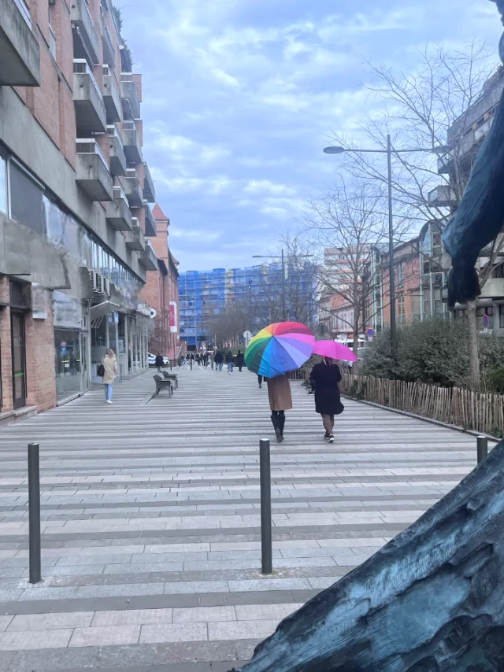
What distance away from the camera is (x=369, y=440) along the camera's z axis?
450 inches

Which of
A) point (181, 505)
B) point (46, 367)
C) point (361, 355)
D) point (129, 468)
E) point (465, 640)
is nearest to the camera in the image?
point (465, 640)

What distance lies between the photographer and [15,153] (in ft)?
46.4

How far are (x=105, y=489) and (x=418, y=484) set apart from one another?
3.79 m

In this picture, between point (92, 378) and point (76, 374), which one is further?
point (92, 378)

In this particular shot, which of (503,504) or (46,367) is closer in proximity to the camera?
(503,504)

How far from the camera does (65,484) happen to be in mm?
8070

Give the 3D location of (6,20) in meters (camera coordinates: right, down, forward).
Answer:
(-4.62, -5.95, 12.02)

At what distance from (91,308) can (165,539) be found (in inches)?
787

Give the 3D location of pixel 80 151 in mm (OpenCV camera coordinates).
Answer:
(-6091, -6567, 22703)

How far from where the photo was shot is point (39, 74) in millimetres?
14398

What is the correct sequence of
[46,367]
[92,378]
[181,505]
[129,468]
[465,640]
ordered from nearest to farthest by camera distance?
[465,640]
[181,505]
[129,468]
[46,367]
[92,378]

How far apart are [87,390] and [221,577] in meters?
20.6

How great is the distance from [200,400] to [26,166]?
8570mm

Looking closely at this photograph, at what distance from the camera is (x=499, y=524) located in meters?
1.39

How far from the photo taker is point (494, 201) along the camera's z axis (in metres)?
1.73

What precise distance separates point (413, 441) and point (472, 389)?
7.89 ft

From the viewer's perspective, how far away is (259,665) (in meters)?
1.73

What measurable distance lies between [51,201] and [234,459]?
450 inches

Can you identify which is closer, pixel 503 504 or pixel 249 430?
pixel 503 504

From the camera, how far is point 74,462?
9.56m

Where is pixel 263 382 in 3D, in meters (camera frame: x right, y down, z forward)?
(0.53, 2.13, 29.56)

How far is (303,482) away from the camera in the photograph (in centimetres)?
797
